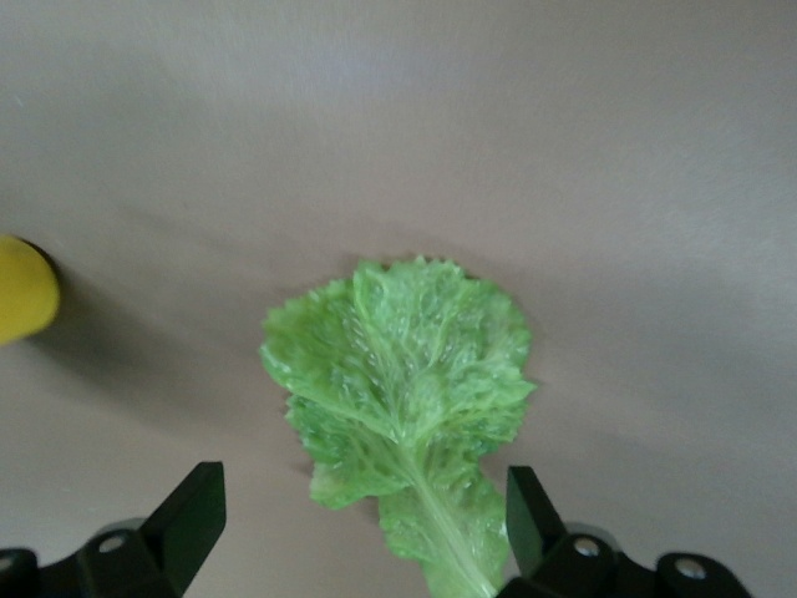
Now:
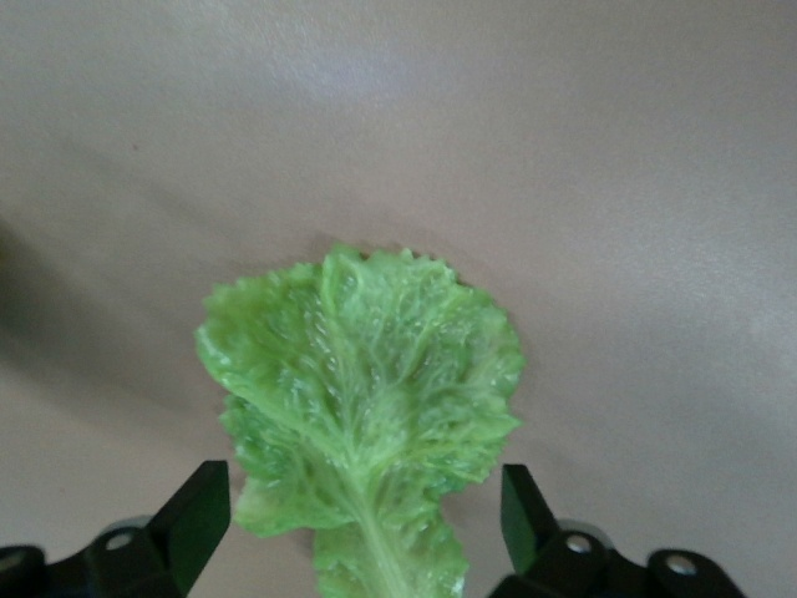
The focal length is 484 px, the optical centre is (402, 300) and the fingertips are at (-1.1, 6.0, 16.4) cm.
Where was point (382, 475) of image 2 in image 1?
[427, 445]
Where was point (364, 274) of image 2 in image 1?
[387, 282]
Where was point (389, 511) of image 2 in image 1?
[437, 474]
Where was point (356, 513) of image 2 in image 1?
[410, 479]
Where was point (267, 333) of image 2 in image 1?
[315, 342]
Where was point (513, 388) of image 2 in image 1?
[525, 358]
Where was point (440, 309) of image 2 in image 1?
[454, 302]
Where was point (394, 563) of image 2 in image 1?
[447, 516]
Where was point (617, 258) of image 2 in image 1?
[600, 236]
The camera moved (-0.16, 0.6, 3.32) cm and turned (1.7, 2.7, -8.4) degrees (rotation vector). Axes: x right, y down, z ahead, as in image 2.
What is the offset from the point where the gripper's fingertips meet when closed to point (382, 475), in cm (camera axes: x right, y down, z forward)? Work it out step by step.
Match in image 1: (427, 445)
Lens distortion: small
Without the rotation = (427, 445) rotated by (-1.7, -2.7, 8.4) degrees = (382, 461)
Parallax in y = 461 − 475 = -14 px
Pixels from centre = 461 − 300 = 161 px
Depth = (focal length × move down − pixels from centre × move ahead) ÷ parallax = (484 × 0.6 − 161 × 3.32) ÷ (-14) = (290.4 − 534.52) ÷ (-14) = -244.12 ÷ (-14) = 17.4 cm
Right of the camera = (x − centre x) × depth ÷ focal length = (382 − 402) × 17.4 ÷ 484 = -0.7 cm
Down from the camera = (y − centre y) × depth ÷ focal length = (475 − 300) × 17.4 ÷ 484 = 6.3 cm
From the fingertips = (right, down, depth) − fingertips = (-0.7, 6.3, 17.4) − (-1.1, 6.0, 16.4) = (0.4, 0.3, 1.0) cm
Is that point where the fingertips would close? maybe
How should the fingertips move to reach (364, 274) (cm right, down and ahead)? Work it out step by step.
Match in image 1: (387, 282)
Lens distortion: small
Without the rotation = (387, 282) rotated by (-1.7, -2.7, 8.4) degrees = (366, 293)
Parallax in y = 293 − 274 = 19 px
Pixels from centre = 293 − 300 = -7 px
Depth = (focal length × move down − pixels from centre × move ahead) ÷ parallax = (484 × 0.6 − (-7) × 3.32) ÷ 19 = (290.4 − (-23.24)) ÷ 19 = 313.64 ÷ 19 = 16.5 cm
Right of the camera = (x − centre x) × depth ÷ focal length = (364 − 402) × 16.5 ÷ 484 = -1.3 cm
Down from the camera = (y − centre y) × depth ÷ focal length = (274 − 300) × 16.5 ÷ 484 = -0.9 cm
From the fingertips = (right, down, depth) − fingertips = (-1.3, -0.9, 16.5) − (-1.1, 6.0, 16.4) = (-0.2, -6.9, 0.1) cm
Is that point where the fingertips would close? no
